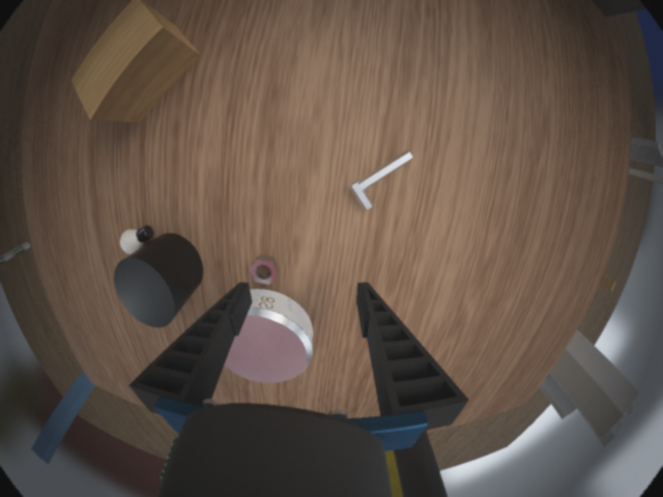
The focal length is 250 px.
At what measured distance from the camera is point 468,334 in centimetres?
23.1

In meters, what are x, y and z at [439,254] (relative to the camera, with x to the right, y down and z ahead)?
(0.091, 0.005, 0.193)

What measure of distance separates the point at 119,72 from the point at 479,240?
0.961 ft

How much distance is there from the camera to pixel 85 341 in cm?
21.8

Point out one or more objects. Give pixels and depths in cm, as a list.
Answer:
- hex key [377,176]: 16.1 cm
- bulb [136,238]: 15.5 cm
- can [271,340]: 17.2 cm
- cylinder [159,279]: 13.0 cm
- block [137,69]: 8.7 cm
- nut [261,274]: 18.5 cm

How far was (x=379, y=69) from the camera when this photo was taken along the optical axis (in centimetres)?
13.9

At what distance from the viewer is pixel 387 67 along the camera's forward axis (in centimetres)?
13.8

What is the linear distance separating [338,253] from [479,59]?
0.20 metres

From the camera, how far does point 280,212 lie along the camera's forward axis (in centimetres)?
17.3

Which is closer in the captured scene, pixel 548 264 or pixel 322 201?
pixel 322 201

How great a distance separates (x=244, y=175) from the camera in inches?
6.37

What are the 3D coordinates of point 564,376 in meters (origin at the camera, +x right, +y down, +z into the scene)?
(1.373, 0.755, 0.843)

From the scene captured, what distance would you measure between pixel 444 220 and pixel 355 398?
0.22 metres

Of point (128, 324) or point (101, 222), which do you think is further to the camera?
point (128, 324)

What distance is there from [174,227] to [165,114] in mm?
91

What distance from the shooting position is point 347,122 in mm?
153

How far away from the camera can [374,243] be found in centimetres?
18.6
